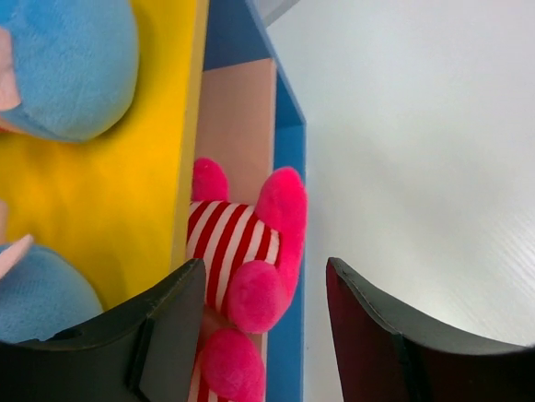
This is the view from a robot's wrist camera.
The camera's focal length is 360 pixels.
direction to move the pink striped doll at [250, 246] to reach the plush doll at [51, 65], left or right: left
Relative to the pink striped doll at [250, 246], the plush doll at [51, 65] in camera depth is closer.
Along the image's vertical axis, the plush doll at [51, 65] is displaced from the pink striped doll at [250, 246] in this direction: up.
